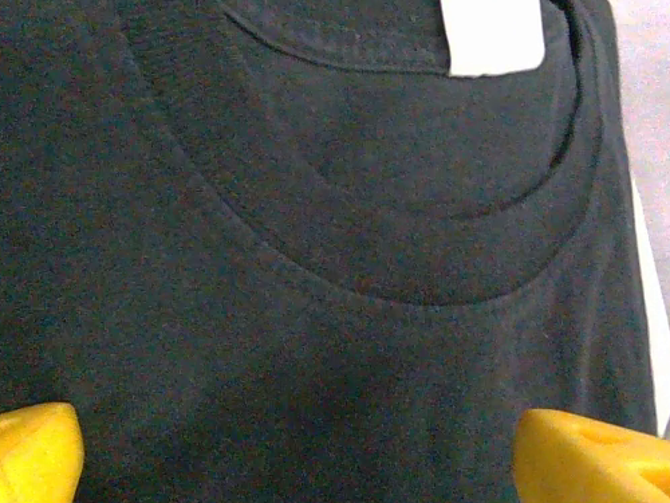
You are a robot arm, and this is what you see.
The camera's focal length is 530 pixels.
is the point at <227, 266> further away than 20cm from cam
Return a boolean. false
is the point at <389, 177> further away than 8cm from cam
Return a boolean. true
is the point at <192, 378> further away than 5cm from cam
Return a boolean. true
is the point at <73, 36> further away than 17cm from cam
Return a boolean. false
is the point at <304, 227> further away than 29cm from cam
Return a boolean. false
